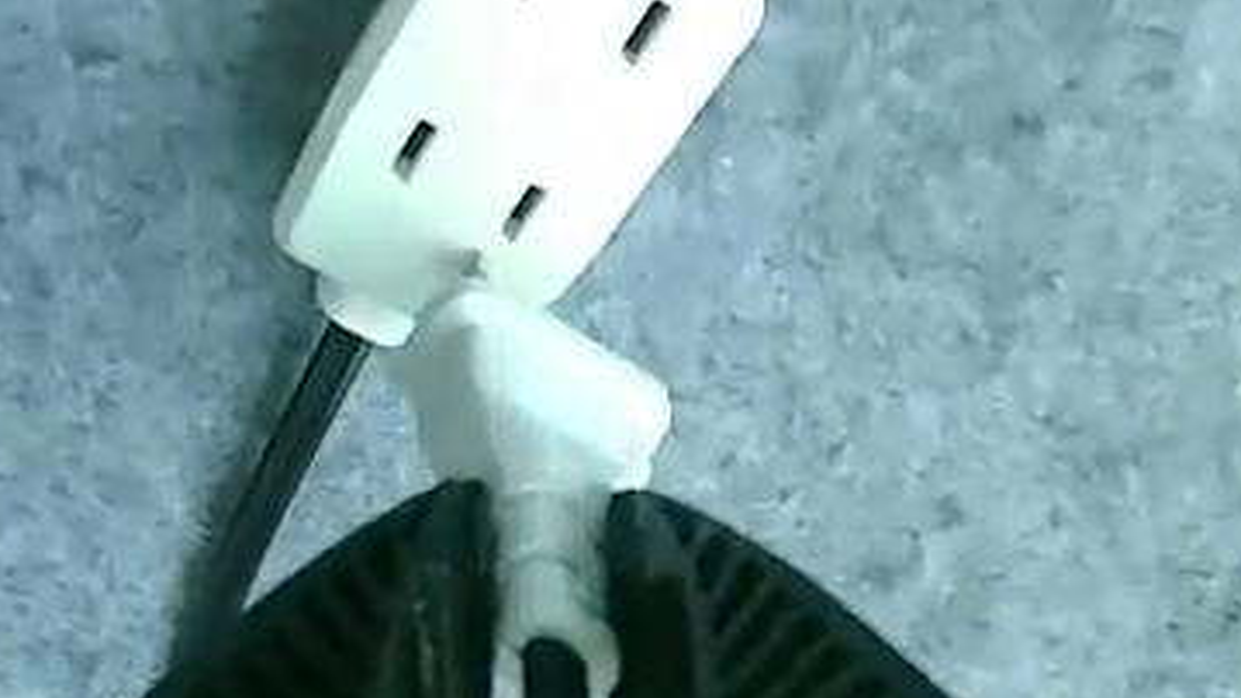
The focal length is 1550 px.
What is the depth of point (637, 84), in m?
0.140
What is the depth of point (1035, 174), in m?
0.161
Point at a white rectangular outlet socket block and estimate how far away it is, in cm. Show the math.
Pixel: (575, 1)
Opposite edges: (379, 18), (643, 188)
Size in pixels = √((643 − 379)² + (188 − 18)²) = 314 px
True size ≈ 2.8 cm
Distance = focal length × true size ÷ size in pixels = 1550 × 2.8 ÷ 314 = 13.8 cm
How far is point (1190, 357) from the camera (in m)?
0.170
